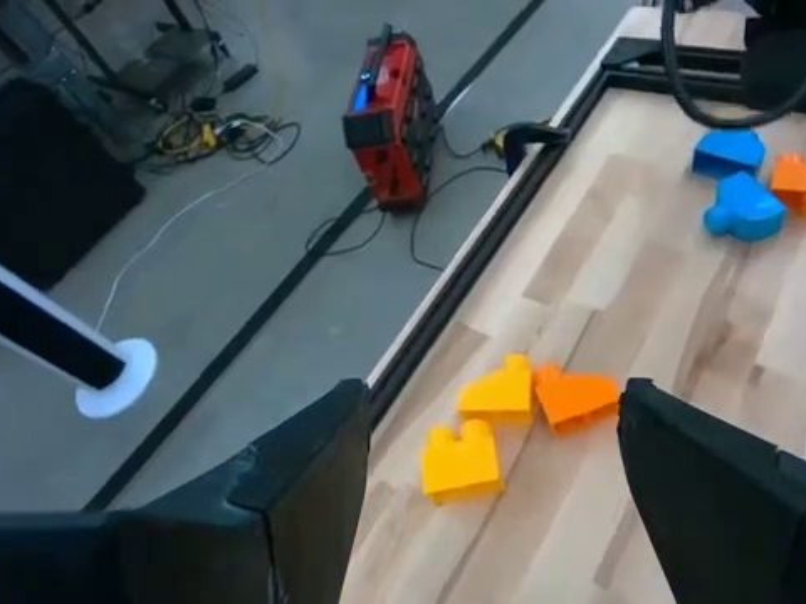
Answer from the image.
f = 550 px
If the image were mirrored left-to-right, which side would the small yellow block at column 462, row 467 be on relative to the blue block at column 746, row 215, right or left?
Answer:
right
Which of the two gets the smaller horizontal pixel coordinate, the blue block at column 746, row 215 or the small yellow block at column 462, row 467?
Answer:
the small yellow block
